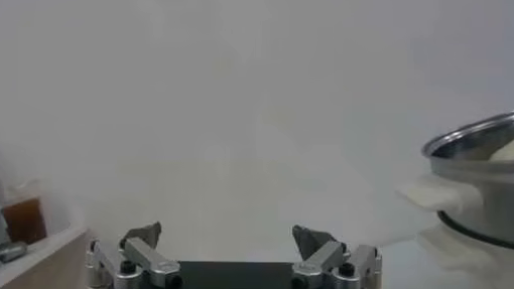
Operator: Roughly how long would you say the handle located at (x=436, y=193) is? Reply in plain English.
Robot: Estimated 2.9 inches.
